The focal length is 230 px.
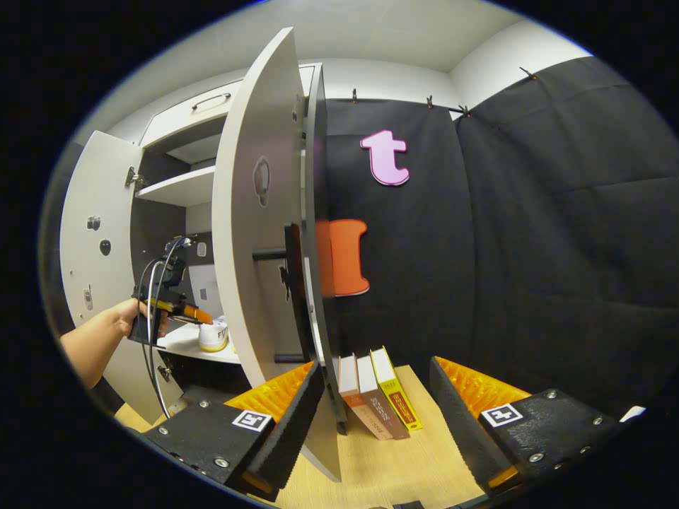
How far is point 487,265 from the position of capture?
2.186ft

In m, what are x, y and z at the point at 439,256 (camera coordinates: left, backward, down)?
(-0.338, -0.710, 0.008)

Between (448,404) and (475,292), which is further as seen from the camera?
(475,292)

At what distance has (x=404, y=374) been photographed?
68.4 cm

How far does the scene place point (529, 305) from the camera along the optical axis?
47.5 centimetres

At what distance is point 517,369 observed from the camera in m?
0.472

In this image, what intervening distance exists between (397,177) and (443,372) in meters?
0.731

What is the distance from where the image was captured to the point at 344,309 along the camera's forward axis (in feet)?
2.313

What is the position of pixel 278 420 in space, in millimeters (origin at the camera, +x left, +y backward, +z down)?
(31, -71, 83)

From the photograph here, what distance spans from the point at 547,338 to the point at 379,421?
0.530 metres

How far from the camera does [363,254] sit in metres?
0.707

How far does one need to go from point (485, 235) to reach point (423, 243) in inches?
9.42

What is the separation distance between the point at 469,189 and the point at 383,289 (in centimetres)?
54.0

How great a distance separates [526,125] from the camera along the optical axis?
38.6 centimetres

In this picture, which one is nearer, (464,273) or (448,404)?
(448,404)

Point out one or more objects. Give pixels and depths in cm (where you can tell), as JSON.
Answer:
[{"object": "shelf", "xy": [190, 343], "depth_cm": 43.7}, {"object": "wooden floor", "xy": [406, 466]}]

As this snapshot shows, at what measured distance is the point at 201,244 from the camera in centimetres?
67.0
